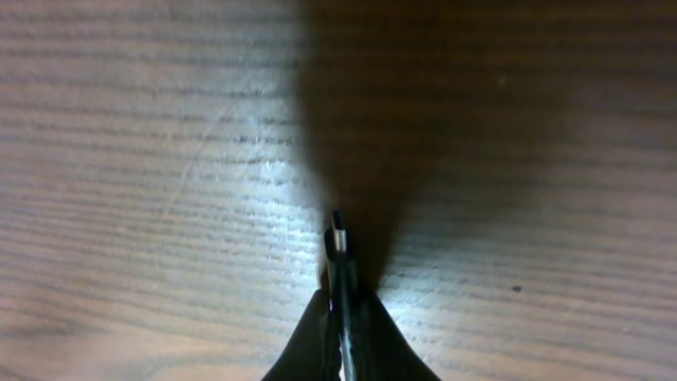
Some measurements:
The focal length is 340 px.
1. Estimate the distance between the camera and the point at (36, 233). Measure in cm. Tell me briefly.
Maybe 10.2cm.
2. Compute the depth of the point at (374, 293) in camera coordinates. Measure in cm. Tell me briefly.
Around 9.5cm.
3. Can you tell me whether the point at (47, 224) or the point at (198, 115) is closer to the camera? Answer in a sentence.
It looks like the point at (198, 115) is nearer.
4. Could you work out the distance between the point at (166, 218) and the point at (36, 233)? Measure in cm. Answer in a sentence.
I get 4.7cm.
5. Guess how far the point at (527, 307) is from the lens. Measure in cm. Answer in a sentence.
It's roughly 9.0cm from the lens.
6. Give me the depth of the point at (166, 218). Measure in cm. Tell me briefly.
Close to 9.0cm.
7. Say the depth of the point at (334, 303). Measure in cm. Tell me briefly.
Estimated at 9.0cm.
